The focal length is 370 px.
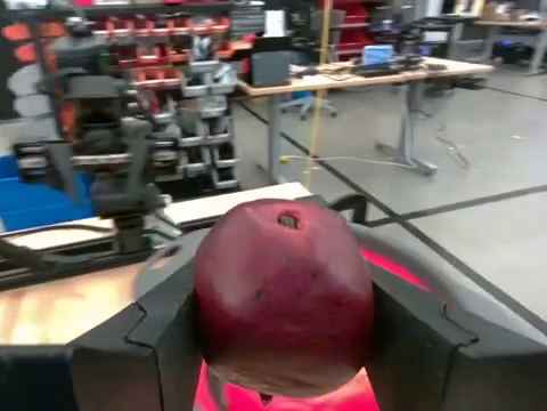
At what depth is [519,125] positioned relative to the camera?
13.070 feet

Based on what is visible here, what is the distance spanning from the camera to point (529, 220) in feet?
7.79

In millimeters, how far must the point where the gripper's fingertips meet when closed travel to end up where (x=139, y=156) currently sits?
353

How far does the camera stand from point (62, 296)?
0.53m

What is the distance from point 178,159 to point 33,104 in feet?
7.49

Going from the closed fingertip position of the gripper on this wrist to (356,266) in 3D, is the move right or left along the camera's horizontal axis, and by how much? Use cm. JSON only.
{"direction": "right", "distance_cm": 1.7}

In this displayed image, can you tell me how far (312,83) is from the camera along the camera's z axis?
222.6cm

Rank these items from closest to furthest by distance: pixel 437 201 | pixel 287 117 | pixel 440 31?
1. pixel 437 201
2. pixel 287 117
3. pixel 440 31

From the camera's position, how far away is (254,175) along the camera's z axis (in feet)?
9.37

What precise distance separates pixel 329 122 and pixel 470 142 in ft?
4.45

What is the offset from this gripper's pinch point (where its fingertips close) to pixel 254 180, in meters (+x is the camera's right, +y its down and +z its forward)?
(-0.148, -0.202, 2.646)

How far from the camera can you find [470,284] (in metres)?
1.85

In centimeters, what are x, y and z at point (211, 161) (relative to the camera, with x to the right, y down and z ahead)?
(-38.6, -27.0, 223.9)

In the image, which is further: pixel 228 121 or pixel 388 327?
pixel 228 121

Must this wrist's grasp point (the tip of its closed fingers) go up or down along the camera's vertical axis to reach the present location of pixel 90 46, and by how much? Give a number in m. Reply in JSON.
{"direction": "up", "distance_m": 0.203}

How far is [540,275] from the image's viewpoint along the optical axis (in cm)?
193.1

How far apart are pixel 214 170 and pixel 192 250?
2.01 meters

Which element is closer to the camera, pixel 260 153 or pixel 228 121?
pixel 228 121

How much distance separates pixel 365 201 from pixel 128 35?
170.0cm

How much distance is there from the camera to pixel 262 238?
2.99 inches

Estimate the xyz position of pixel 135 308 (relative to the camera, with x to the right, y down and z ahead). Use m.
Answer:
(-0.027, 0.020, 0.069)

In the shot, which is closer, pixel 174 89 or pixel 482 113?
pixel 174 89

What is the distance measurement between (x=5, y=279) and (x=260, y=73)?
1.82 meters

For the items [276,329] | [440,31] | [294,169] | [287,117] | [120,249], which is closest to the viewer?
[276,329]

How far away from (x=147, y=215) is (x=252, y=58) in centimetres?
167.6

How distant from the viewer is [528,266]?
6.536 ft

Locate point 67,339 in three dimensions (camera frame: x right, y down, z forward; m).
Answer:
(-0.272, 0.177, 0.459)
